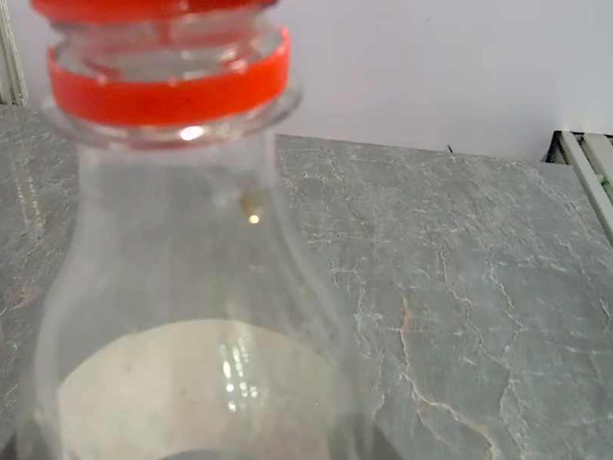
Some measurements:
Q1. depth of the spot at (530, 406)
Use centimetres.
A1. 32.4 centimeters

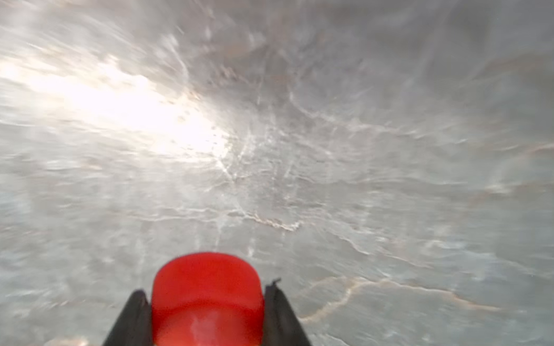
Q2. depth of the spot at (137, 249)
Use centimetres.
A2. 17.7 centimeters

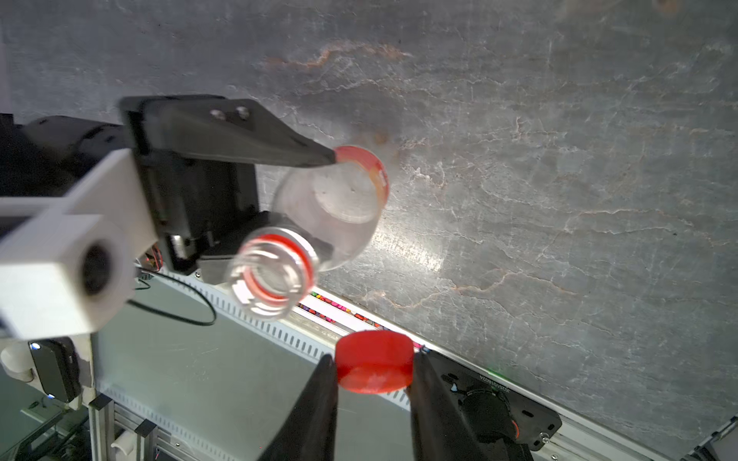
Q3. depth of the spot at (293, 339)
Use centimetres.
A3. 42.1 centimeters

